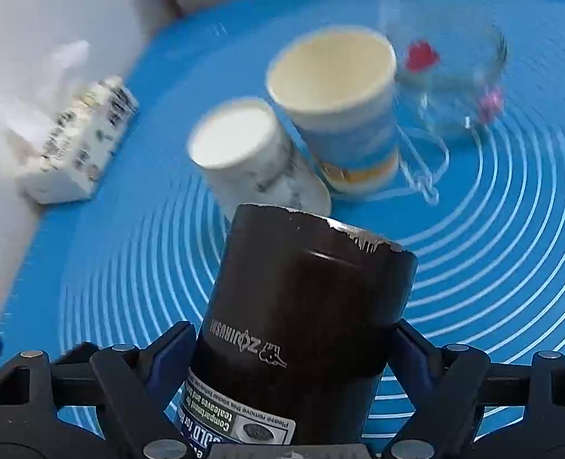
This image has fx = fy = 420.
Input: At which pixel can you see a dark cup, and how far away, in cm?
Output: (303, 321), 10.0 cm
